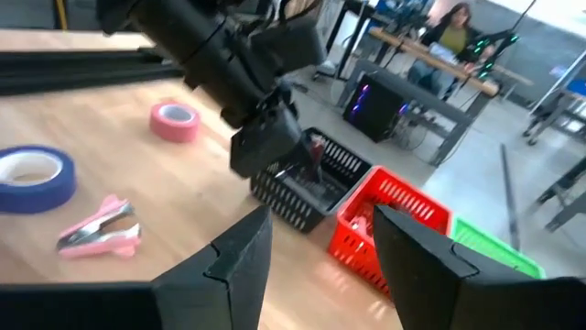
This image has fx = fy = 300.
Does the end effector need a leftward or rightward shift to align with the red basket at (383, 189)?
=> right
Which side of the fingers is the green basket at (467, 234) on, and how far over? Use centimeters.
=> 20.4 right
Tell me the distance from the viewpoint to the green basket at (467, 234). Use centimeters.
=> 37.6
left or right to line up w/ the blue tape roll at (31, 195)?
=> left
Determine the axial distance between the fingertips and the red basket at (383, 189). Use centimeters.
=> 27.5
